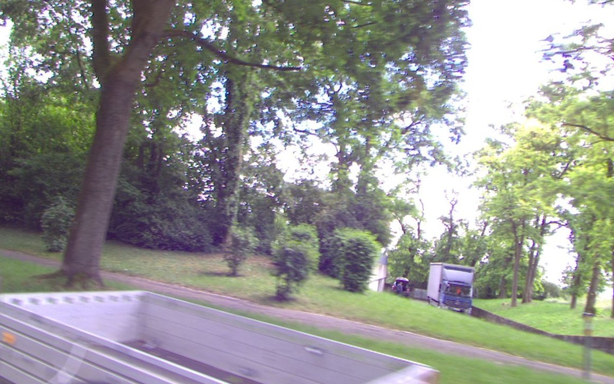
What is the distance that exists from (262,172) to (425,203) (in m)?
42.9

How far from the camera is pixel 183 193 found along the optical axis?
24439 mm

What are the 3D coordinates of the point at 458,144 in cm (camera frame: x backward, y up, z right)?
(-2992, 261, 870)

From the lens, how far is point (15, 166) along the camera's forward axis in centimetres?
2334

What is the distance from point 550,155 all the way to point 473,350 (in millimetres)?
34463

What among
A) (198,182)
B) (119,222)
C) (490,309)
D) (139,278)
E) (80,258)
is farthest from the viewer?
(490,309)

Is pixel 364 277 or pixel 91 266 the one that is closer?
pixel 91 266

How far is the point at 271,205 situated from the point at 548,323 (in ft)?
55.1

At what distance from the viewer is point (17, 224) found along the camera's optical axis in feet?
75.2

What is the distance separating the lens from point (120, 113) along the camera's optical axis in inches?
345

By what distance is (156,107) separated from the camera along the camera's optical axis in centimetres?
1298

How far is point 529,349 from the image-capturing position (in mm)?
9511

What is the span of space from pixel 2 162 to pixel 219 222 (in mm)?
10043

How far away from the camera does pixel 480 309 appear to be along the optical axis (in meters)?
41.2

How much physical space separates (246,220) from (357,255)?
6777 millimetres

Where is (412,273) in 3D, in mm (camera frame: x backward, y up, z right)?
(-58988, -9116, 12244)

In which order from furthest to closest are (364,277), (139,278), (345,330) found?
(364,277), (139,278), (345,330)

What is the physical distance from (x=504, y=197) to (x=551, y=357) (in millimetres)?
32656

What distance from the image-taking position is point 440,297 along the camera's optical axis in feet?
133

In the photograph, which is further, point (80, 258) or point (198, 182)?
point (198, 182)

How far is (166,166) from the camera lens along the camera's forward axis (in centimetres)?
2502

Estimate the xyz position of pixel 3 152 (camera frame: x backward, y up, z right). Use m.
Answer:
(-23.12, 1.61, -13.25)

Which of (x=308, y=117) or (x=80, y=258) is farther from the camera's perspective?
(x=308, y=117)
